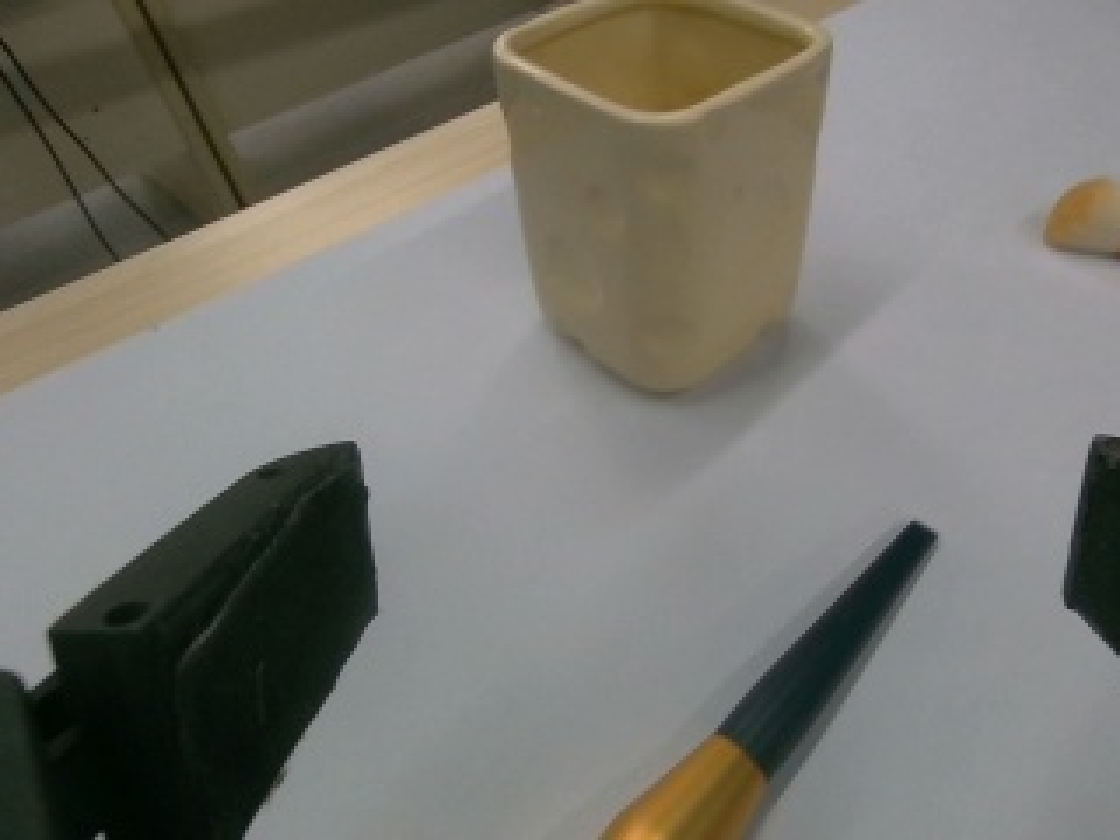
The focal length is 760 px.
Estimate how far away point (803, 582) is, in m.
0.224
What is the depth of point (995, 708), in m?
0.197
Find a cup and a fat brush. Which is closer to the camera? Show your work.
Cup: pixel (663, 92), depth ≈ 27.3 cm
Fat brush: pixel (1100, 222), depth ≈ 31.0 cm
Comparison: 27.3 < 31.0
Closer to the camera: cup
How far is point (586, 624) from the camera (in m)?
0.218
